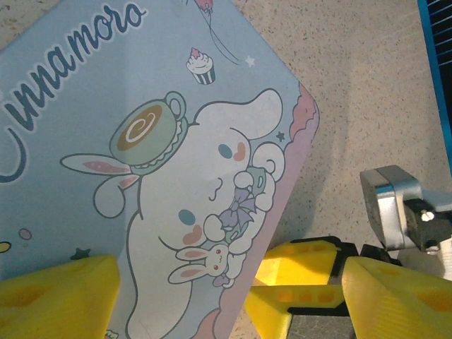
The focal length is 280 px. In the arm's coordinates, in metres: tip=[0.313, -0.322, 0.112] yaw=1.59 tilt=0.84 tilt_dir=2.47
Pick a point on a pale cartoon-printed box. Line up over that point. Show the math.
Pale cartoon-printed box: at (159, 130)
Spot straight below the gripper: (193, 258)
Offset right in the picture: about -0.017 m
Offset up in the picture: about 0.052 m
Picture right, in the arm's axes = (cos(yaw), sin(yaw)) = (cos(1.59), sin(1.59)) = (-0.019, 1.000)
Picture up, in the arm's axes = (-sin(yaw), cos(yaw)) = (-1.000, -0.019)
Move = offset right * picture right + offset up * picture up = -0.017 * (-0.019, 1.000) + 0.052 * (-1.000, -0.019) = (-0.052, -0.018) m
New position = tip + move = (0.313, -0.322) + (-0.052, -0.018) = (0.261, -0.340) m
Length of the move = sqrt((-0.052)^2 + (-0.018)^2) = 0.055 m
Lined up already (within 0.02 m)? 0.055 >= 0.02, so no
